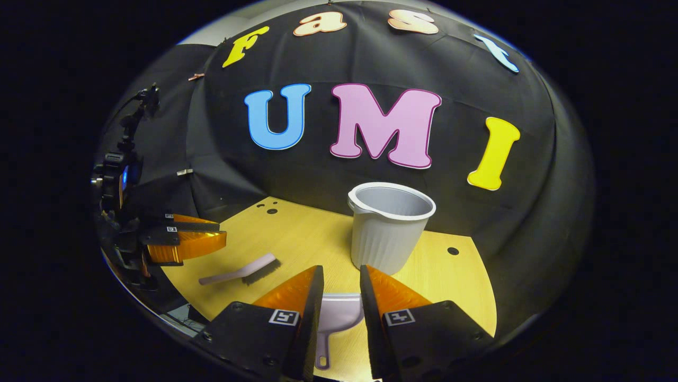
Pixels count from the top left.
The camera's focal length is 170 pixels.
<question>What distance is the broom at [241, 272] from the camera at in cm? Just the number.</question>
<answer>35.0</answer>
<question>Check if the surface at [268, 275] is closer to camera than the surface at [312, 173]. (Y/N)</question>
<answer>Y.</answer>
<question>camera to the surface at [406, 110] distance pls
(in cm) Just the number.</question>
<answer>43.8</answer>
